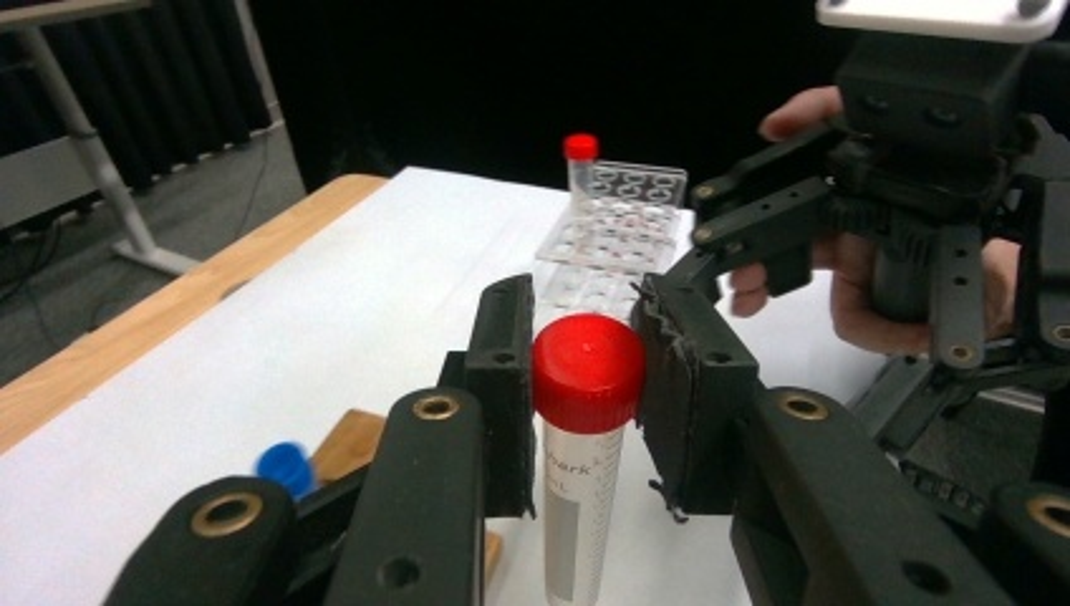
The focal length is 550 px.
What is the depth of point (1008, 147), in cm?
16.6
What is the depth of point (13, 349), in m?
1.373
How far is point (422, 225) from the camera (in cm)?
54.4
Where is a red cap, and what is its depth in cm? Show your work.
Pixel: (589, 359)
Edge pixels: (589, 314), (589, 433)
Apparent size = 433 − 314 = 119 px
Real size ≈ 2.2 cm
Depth = focal length × real size / apparent size = 550 × 2.2 / 119 = 10.2 cm
